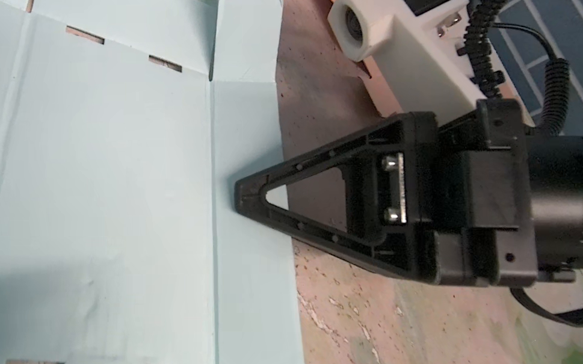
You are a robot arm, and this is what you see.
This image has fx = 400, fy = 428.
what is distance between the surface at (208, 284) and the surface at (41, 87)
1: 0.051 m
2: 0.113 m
2
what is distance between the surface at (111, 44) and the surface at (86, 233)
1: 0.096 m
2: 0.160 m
1
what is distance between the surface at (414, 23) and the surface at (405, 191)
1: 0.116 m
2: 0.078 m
2
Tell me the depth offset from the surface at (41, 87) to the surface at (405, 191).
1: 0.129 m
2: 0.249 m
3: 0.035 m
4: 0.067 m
3
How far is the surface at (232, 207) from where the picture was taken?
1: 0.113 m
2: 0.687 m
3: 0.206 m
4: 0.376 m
3
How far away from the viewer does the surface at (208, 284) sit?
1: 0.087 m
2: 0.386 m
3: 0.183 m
3
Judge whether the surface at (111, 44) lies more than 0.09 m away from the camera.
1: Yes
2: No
1
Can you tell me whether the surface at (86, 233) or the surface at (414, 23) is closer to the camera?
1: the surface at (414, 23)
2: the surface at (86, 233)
2
